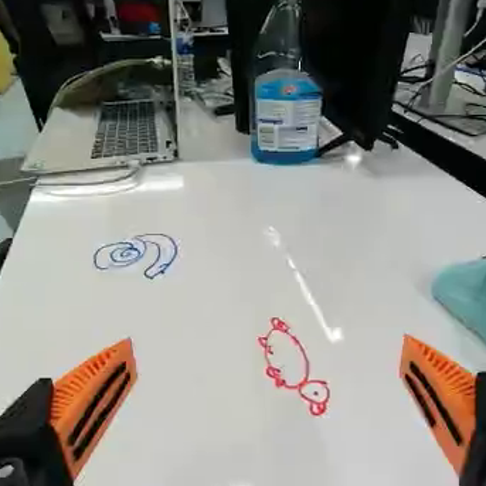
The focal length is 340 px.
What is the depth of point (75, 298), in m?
0.31
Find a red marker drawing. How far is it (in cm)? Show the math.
Position in the image: (285, 352)
Endpoints: (267, 333), (320, 414)
Apparent size = √((320 − 267)² + (414 − 333)²) = 97 px
True size ≈ 7.7 cm
Distance = focal length × true size ÷ apparent size = 340 × 7.7 ÷ 97 = 27.0 cm
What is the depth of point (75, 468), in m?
0.13
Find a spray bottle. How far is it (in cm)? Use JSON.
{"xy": [285, 92], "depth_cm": 46.7}
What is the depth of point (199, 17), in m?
1.70
